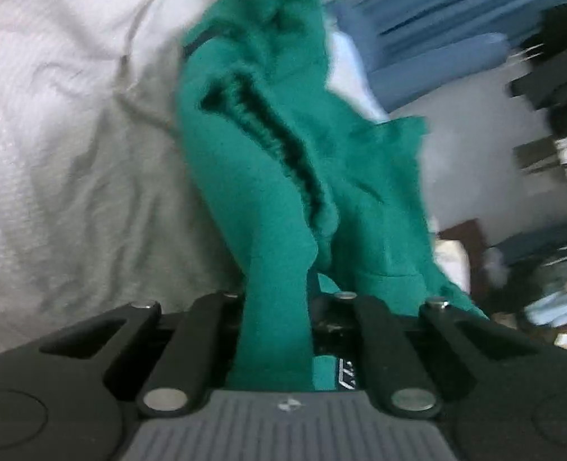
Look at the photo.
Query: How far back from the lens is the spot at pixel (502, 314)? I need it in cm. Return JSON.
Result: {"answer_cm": 186.1}
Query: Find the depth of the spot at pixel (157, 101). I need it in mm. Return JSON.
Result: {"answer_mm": 366}
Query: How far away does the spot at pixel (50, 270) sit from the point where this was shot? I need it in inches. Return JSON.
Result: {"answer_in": 10.1}
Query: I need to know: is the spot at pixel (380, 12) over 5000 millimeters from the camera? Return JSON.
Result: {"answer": false}
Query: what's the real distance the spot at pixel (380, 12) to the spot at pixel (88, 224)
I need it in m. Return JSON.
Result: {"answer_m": 2.253}
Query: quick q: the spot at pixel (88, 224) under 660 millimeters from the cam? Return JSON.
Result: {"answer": true}
